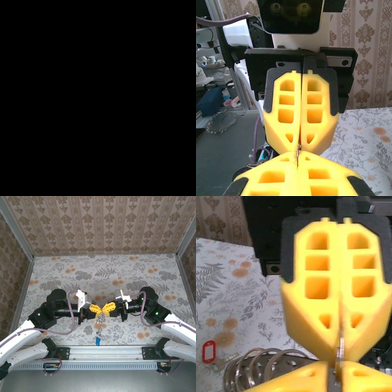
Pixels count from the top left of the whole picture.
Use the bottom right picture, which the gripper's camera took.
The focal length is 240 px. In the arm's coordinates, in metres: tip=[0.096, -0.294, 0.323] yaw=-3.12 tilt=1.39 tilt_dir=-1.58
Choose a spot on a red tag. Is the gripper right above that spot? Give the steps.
Red tag: pixel (209, 352)
Spot straight below the gripper: (333, 371)
Error right in the image ≈ -0.186 m
Error up in the image ≈ 0.217 m
Image right, in the arm's axes = (cos(yaw), sin(yaw)) = (cos(-3.12), sin(-3.12)) = (-1.000, -0.022)
Image up, in the arm's axes = (-sin(yaw), cos(yaw)) = (0.022, -1.000)
Move = error right * image right + error up * image up = -0.186 * (-1.000, -0.022) + 0.217 * (0.022, -1.000) = (0.191, -0.213) m
Target = tip + move = (0.096, -0.294) + (0.191, -0.213) = (0.287, -0.507) m
Distance to move = sqrt(0.191^2 + (-0.213)^2) = 0.286 m
Lined up (within 0.02 m)? 0.286 >= 0.02, so no
